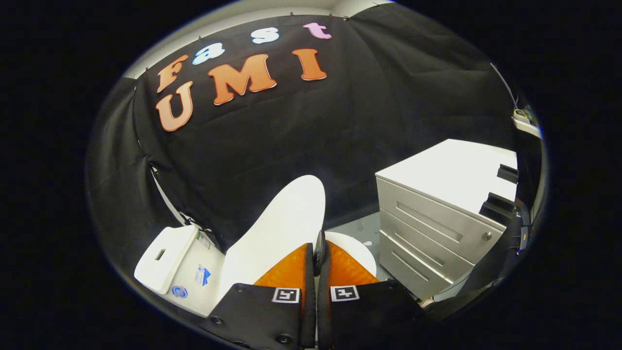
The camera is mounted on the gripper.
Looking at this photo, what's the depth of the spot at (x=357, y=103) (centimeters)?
91.5
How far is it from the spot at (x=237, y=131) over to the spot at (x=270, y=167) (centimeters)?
35.2
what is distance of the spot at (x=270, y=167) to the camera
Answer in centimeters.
99.8
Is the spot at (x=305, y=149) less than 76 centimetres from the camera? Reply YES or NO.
NO
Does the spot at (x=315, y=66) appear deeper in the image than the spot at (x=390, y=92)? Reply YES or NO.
NO
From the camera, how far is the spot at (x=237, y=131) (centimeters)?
84.1
